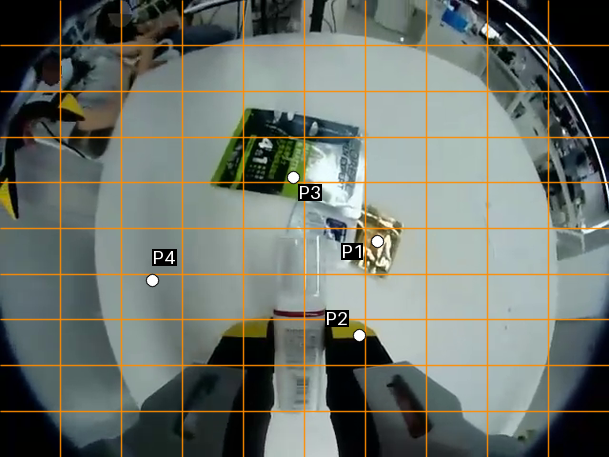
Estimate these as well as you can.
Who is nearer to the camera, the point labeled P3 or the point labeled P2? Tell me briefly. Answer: The point labeled P2.
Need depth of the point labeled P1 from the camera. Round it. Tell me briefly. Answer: About 20 cm from the camera.
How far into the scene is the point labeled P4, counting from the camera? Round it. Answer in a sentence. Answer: The camera is 17 cm from the point labeled P4.
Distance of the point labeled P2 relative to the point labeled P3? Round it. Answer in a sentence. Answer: It's about 16 cm.
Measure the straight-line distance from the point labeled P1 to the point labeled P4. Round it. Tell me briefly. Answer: Best guess: 24 cm.
